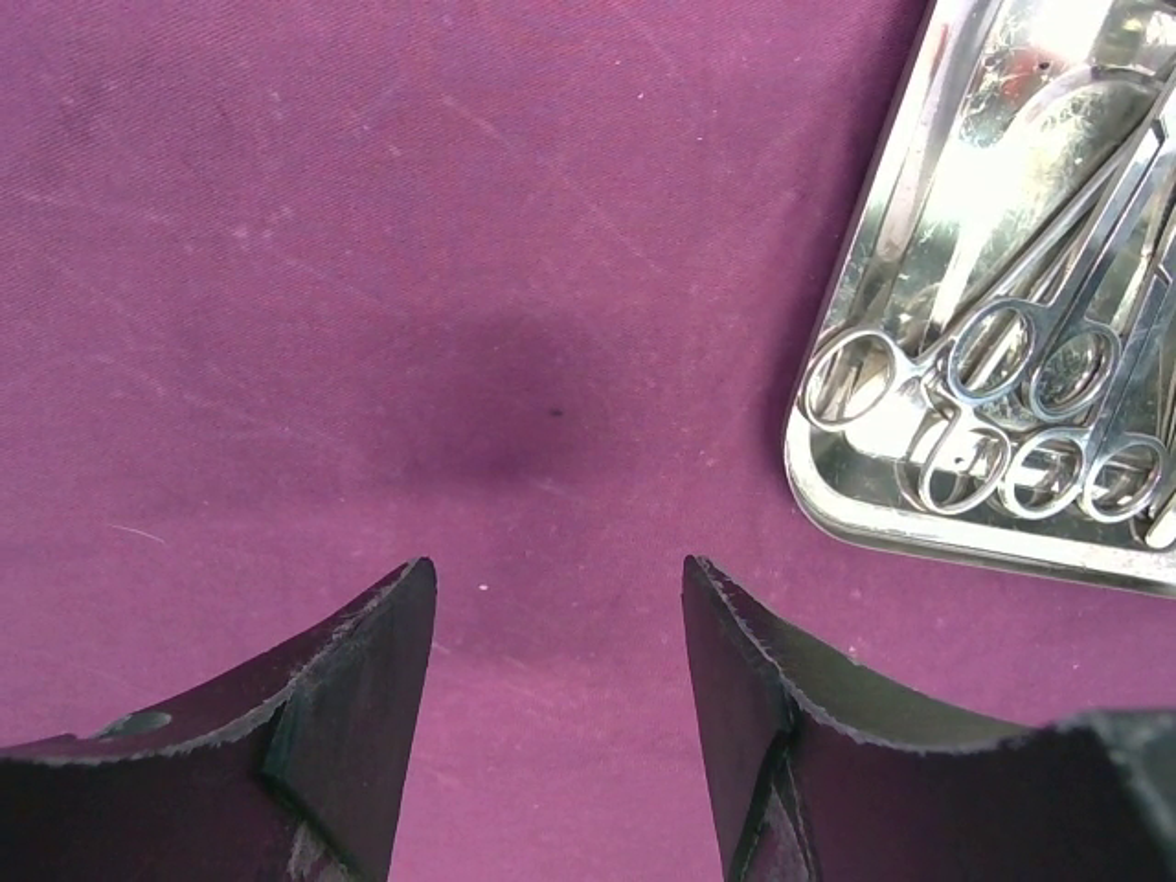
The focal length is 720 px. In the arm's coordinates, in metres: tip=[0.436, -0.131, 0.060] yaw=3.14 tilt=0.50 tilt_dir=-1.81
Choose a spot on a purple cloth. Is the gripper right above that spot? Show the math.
Purple cloth: pixel (381, 283)
Where the gripper would land: (546, 486)
Offset right in the image ≈ -0.036 m
Offset up in the image ≈ 0.052 m
Image right, in the arm's axes = (cos(yaw), sin(yaw)) = (cos(3.14), sin(3.14)) = (-1.000, 0.002)
Image up, in the arm's axes = (-sin(yaw), cos(yaw)) = (-0.002, -1.000)
Move = offset right × image right + offset up × image up = -0.036 × (-1.000, 0.002) + 0.052 × (-0.002, -1.000) = (0.036, -0.052) m
Target = tip + move = (0.436, -0.131) + (0.036, -0.052) = (0.472, -0.183) m
Distance to move = √(0.036² + (-0.052)²) = 0.063 m
Lined up (within 0.02 m)? 0.063 ≥ 0.02, so no
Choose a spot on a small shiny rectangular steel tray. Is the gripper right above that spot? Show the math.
Small shiny rectangular steel tray: pixel (1022, 105)
Where the gripper would land: (546, 486)
Offset right in the image ≈ 0.113 m
Offset up in the image ≈ 0.092 m
Image right, in the arm's axes = (cos(yaw), sin(yaw)) = (cos(3.14), sin(3.14)) = (-1.000, 0.002)
Image up, in the arm's axes = (-sin(yaw), cos(yaw)) = (-0.002, -1.000)
Move = offset right × image right + offset up × image up = 0.113 × (-1.000, 0.002) + 0.092 × (-0.002, -1.000) = (-0.113, -0.092) m
Target = tip + move = (0.436, -0.131) + (-0.113, -0.092) = (0.323, -0.223) m
Distance to move = √((-0.113)² + (-0.092)²) = 0.146 m
Lined up (within 0.02 m)? 0.146 ≥ 0.02, so no
